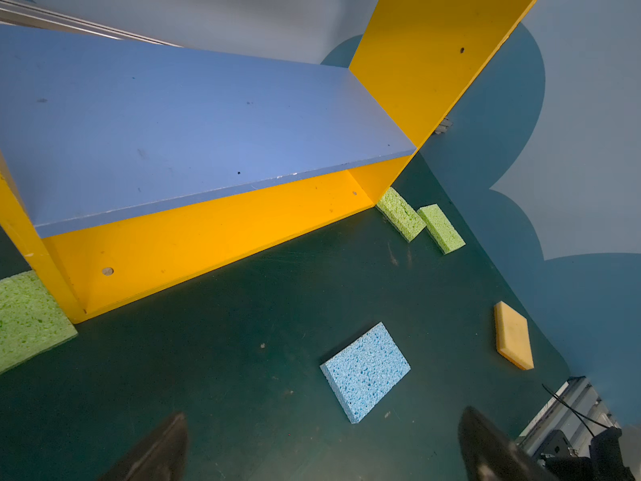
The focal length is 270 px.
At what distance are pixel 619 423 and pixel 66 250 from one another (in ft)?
3.271

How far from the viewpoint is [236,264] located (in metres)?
0.368

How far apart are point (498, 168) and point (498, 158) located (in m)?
0.023

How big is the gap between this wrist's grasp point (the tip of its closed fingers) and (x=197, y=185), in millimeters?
203

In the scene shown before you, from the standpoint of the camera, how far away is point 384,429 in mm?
331

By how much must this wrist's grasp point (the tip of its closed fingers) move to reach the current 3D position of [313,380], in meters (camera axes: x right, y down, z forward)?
(-0.009, 0.106, 0.237)

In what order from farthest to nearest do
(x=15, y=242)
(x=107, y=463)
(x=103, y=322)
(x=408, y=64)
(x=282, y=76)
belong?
1. (x=408, y=64)
2. (x=282, y=76)
3. (x=103, y=322)
4. (x=107, y=463)
5. (x=15, y=242)

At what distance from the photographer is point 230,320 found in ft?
1.063

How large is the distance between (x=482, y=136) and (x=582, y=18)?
0.776 feet

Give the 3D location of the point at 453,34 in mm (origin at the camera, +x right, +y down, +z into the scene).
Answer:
(181, -259, 389)

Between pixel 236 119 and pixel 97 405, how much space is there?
288 mm

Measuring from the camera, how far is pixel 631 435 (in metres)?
0.276

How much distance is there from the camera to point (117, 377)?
0.251m

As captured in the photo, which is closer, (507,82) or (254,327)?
(254,327)

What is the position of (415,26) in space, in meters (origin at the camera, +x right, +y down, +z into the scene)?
(0.139, -0.289, 0.420)

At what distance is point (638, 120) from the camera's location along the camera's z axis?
505mm

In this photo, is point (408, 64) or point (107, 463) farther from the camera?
point (408, 64)

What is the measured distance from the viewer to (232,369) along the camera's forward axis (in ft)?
0.971

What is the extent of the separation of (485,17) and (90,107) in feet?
1.462

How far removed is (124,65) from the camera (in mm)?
271

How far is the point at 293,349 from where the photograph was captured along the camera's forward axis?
1.107ft

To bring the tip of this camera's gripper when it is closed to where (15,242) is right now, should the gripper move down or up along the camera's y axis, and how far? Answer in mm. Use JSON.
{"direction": "up", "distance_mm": 58}

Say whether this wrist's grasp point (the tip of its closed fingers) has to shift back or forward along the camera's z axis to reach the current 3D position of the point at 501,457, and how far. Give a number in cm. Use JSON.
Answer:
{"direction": "back", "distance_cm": 2.6}

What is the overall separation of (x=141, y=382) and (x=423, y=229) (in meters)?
0.557

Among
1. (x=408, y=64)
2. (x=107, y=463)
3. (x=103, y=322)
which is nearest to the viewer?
(x=107, y=463)

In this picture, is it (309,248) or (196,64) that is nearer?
(196,64)

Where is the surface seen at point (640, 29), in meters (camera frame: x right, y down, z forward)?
(0.556, -0.340, 0.499)
